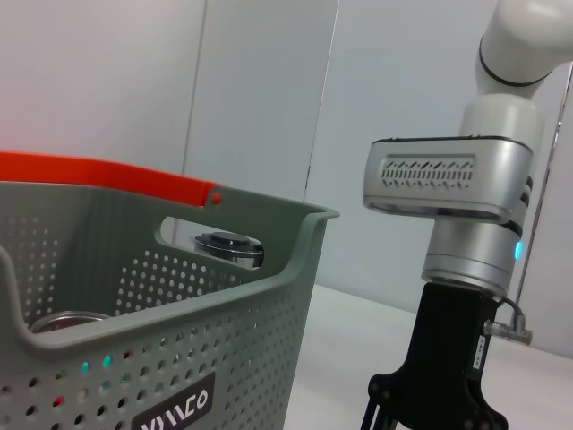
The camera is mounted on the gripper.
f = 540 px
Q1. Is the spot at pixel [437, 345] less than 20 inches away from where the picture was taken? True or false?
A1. true

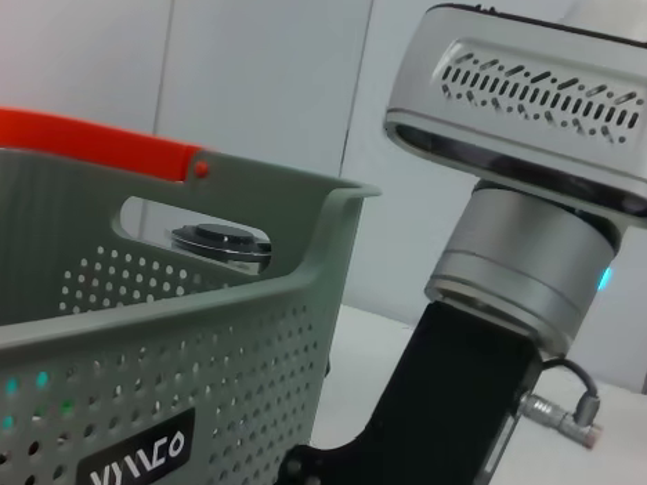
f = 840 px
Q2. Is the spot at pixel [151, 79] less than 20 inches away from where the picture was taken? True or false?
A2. false

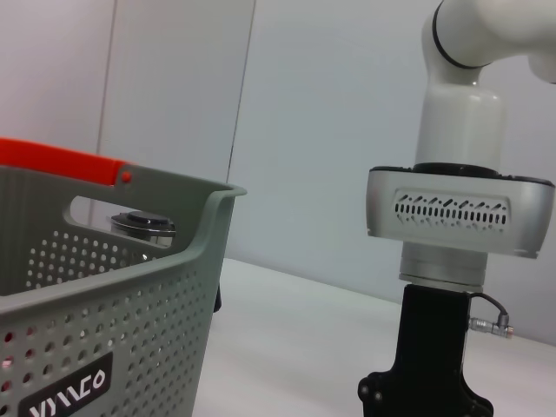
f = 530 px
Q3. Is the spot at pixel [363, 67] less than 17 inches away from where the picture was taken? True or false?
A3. false

